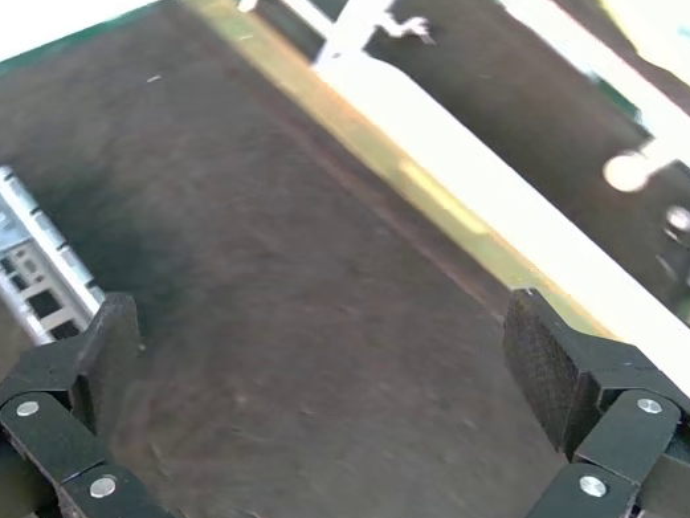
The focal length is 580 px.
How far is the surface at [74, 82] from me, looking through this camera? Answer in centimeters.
~34.8 centimeters
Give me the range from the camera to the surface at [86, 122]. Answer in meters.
~0.339 meters
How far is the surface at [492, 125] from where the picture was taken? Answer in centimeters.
~134.5 centimeters
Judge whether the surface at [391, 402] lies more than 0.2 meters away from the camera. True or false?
True
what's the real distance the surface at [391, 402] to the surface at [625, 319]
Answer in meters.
~0.290 meters
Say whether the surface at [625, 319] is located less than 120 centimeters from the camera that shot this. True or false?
True
